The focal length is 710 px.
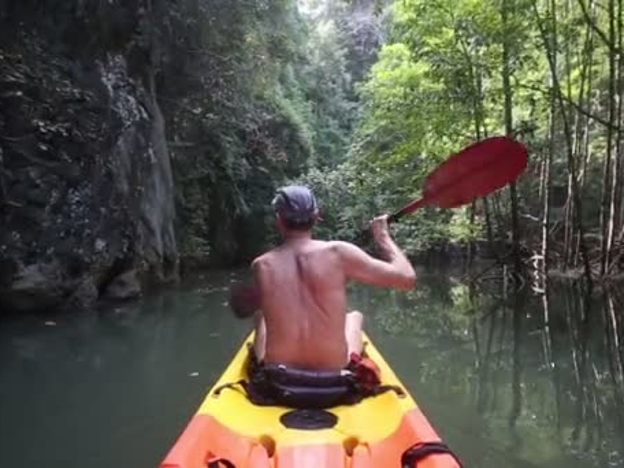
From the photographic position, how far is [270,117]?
17932mm

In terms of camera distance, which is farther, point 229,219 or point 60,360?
point 229,219

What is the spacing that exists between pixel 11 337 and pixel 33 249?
1.98 m

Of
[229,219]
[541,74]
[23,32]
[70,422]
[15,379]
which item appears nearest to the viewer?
[70,422]

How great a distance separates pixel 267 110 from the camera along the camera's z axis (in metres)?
18.7

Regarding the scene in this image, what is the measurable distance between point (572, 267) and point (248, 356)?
1058cm

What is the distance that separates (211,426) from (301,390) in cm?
41

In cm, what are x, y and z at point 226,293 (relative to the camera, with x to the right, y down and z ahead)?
(-144, 100, 1203)

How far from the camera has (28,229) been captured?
9299 mm

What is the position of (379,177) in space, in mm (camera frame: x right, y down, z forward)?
(1681, -1410, 17744)

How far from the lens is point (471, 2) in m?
11.3

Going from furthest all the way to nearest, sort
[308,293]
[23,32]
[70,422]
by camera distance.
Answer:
[23,32] > [70,422] > [308,293]

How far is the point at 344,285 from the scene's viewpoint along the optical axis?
9.11 feet

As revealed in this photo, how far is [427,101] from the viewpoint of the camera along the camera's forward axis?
12.7 m

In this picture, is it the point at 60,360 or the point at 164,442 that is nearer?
the point at 164,442

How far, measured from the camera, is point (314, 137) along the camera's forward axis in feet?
77.6

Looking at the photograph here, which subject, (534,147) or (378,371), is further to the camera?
(534,147)

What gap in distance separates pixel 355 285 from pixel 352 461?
12564mm

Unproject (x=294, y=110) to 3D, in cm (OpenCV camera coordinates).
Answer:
(-51, -371, 2139)

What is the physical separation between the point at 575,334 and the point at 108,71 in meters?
7.72

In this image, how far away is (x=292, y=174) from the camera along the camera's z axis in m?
20.6

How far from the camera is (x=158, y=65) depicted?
12.7 m

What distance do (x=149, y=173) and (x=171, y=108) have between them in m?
2.47
